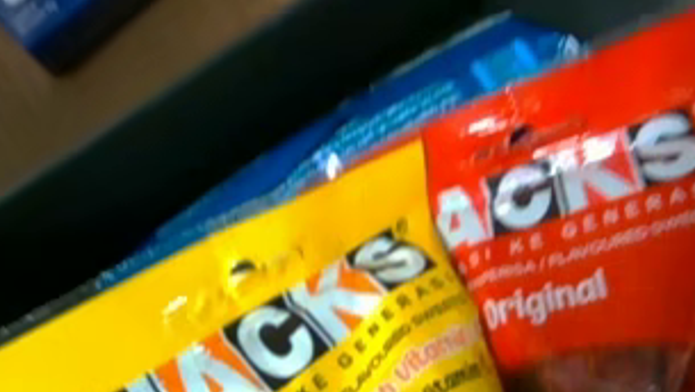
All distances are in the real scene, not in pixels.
Input: Distance between pixel x=190, y=12 and pixel x=37, y=372 please
A rough figure will do.
Output: I'd say 6 inches.
Input: Pixel x=445, y=71 is how far from pixel x=265, y=76? A rough figure will do.
Output: roughly 2 inches
Input: From this vantage point, how far off is pixel x=37, y=372? A rough figure will do.
Output: I'd estimate 6 inches.
Input: Please report the distance between the lens and pixel x=454, y=165. A rough figure will do.
Output: Maybe 7 inches.
Input: What is the Euclidean distance between pixel x=172, y=356 and pixel x=274, y=147? A rough figure will do.
Output: Around 3 inches, point to point.
